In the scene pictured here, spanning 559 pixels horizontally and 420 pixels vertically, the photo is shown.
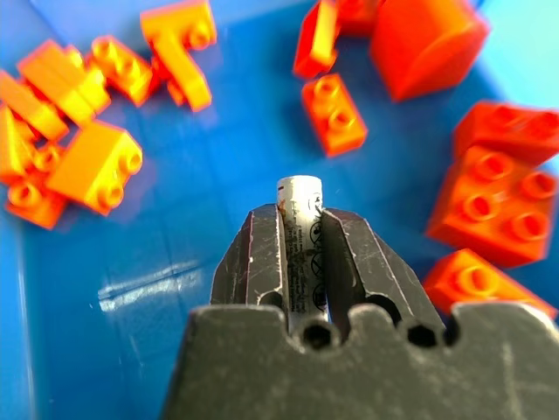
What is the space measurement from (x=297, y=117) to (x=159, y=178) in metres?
0.070

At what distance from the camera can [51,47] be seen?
0.158 meters

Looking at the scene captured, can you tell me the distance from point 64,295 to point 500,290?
0.531 ft

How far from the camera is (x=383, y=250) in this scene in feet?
0.241

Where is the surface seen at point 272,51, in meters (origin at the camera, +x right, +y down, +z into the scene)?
(-0.001, -0.082, 0.178)

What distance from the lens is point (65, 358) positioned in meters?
0.131

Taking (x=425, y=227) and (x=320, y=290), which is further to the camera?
(x=425, y=227)

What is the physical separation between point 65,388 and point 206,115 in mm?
127

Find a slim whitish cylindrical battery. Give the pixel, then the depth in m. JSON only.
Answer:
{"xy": [299, 229], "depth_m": 0.095}

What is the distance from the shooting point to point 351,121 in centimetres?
14.5

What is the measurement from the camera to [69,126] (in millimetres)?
163

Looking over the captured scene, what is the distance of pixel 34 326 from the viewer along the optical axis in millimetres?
134

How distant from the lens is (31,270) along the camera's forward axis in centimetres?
13.9

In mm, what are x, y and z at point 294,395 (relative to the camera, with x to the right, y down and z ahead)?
(2, 21, 38)

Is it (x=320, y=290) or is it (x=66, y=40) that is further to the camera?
(x=66, y=40)

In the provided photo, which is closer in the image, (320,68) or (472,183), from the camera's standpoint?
(472,183)

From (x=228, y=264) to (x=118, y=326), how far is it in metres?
0.089

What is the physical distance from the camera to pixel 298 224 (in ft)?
0.312
